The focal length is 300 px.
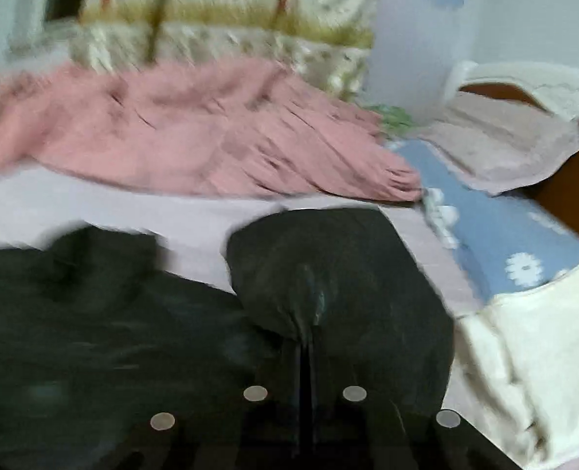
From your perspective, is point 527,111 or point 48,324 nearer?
point 48,324

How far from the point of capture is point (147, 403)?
6.51 inches

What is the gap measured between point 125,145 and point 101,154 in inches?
1.88

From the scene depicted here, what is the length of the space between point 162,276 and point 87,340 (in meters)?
0.102

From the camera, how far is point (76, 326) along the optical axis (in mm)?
202

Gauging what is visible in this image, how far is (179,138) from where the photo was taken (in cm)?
48.7

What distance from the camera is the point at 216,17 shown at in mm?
849

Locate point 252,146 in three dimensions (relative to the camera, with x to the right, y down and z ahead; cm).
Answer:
(-6.6, -15.7, 51.5)

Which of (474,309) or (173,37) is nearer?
(474,309)

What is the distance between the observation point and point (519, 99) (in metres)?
0.695

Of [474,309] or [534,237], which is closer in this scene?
[474,309]

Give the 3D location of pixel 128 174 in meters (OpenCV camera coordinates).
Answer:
(-0.267, -0.103, 0.441)

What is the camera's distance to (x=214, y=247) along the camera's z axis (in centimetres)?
37.3

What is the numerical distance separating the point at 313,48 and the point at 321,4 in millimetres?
186

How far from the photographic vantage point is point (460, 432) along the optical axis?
0.187 feet

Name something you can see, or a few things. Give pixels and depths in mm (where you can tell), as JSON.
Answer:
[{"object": "cream folded garment", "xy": [563, 347]}, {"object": "blue daisy pillow", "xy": [499, 239], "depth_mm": 412}]

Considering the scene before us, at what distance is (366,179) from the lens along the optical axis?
20.01 inches

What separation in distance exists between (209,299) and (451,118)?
3.218 feet
